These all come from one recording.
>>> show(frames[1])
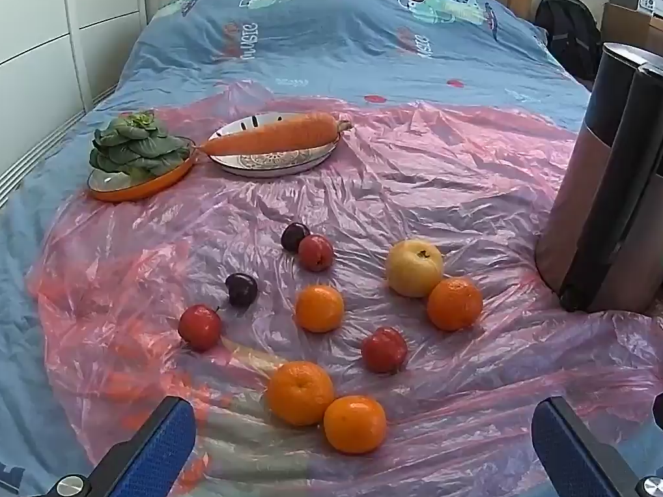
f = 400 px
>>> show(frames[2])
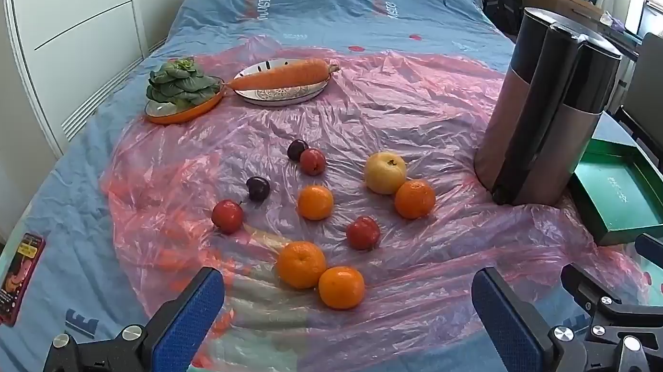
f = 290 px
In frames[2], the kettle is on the right.
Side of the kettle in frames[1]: right.
